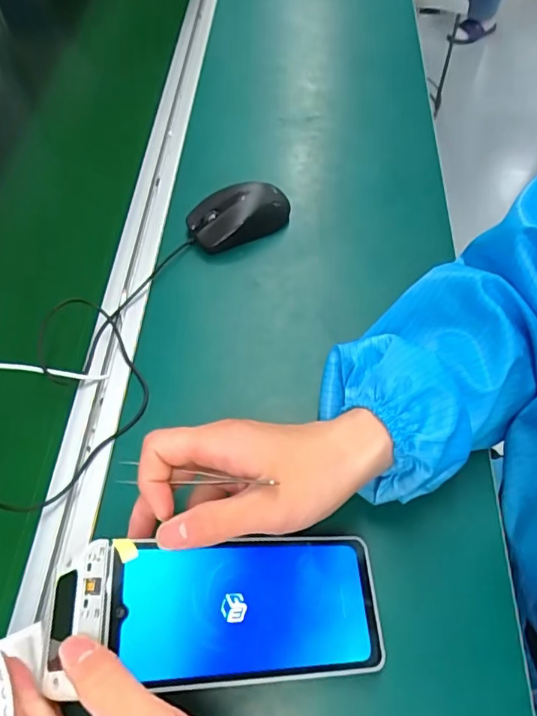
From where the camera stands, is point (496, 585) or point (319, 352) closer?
point (496, 585)

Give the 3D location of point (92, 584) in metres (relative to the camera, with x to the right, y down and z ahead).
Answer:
(-0.100, 0.129, 0.294)

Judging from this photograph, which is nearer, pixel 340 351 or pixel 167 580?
pixel 167 580

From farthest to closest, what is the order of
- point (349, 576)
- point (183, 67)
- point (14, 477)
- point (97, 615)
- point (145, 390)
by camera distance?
point (183, 67) → point (14, 477) → point (145, 390) → point (349, 576) → point (97, 615)

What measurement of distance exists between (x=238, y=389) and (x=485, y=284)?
0.674ft

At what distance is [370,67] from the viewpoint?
667 mm

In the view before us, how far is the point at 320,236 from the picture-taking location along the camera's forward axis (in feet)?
1.775

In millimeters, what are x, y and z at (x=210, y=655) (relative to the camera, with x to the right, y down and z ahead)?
(-33, 170, 294)

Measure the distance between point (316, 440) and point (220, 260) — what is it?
0.251 m

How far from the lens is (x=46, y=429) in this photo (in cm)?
48.8

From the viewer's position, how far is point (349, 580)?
0.335 m

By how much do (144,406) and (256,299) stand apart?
146 millimetres

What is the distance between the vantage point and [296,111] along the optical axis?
0.651m

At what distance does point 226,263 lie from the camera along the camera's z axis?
50.5cm

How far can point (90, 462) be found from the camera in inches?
15.77

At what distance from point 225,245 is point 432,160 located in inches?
10.92

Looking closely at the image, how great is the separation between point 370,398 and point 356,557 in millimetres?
108

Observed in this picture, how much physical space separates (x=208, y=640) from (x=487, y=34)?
2402mm

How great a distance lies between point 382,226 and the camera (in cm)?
55.7

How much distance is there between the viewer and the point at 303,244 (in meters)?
0.532

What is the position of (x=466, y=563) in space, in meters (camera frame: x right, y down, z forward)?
(0.143, 0.149, 0.374)

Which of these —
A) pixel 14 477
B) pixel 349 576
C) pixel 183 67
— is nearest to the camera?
pixel 349 576

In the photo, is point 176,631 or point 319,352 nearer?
point 176,631
